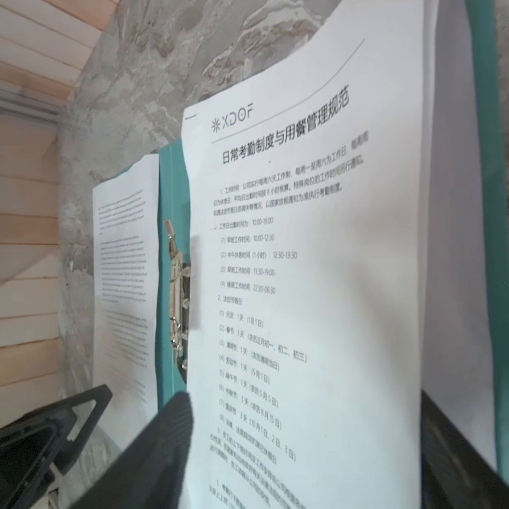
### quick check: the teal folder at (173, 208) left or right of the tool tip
left

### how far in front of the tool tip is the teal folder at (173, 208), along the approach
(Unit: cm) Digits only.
19.4

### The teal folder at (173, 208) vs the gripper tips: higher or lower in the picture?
higher

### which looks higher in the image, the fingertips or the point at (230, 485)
the fingertips

